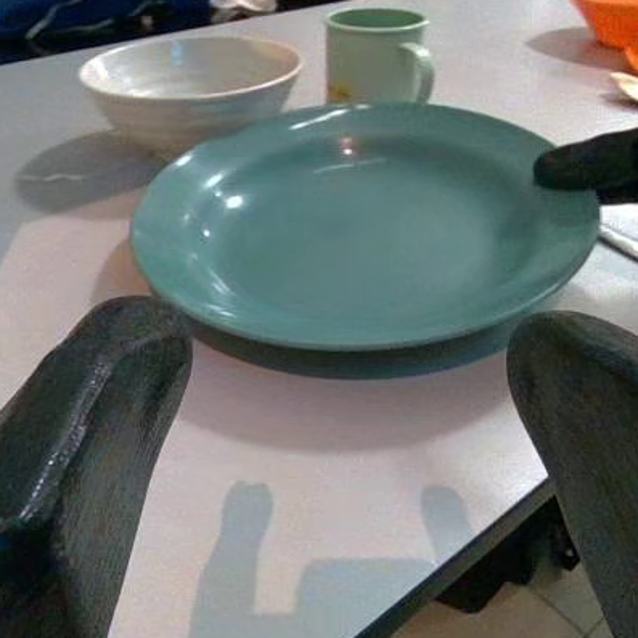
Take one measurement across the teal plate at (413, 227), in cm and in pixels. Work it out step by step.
Physical size ≈ 21.9 cm
Opposite edges: (132, 227), (597, 227)
Size in pixels = 597 - 132 = 465 px
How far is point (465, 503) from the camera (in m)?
0.220
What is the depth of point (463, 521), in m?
0.215
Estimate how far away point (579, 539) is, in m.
0.083
